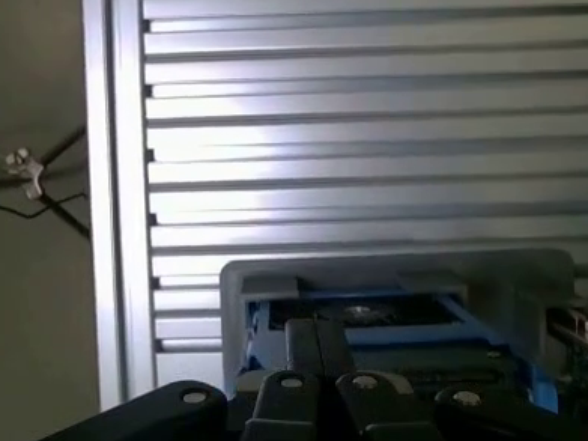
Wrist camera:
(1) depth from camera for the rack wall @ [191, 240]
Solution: 371 mm.
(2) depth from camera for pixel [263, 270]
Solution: 370 mm.
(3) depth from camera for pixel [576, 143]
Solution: 370 mm.
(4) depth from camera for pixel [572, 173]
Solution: 372 mm.
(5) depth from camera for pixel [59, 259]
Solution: 1206 mm.
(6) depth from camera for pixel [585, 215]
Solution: 376 mm.
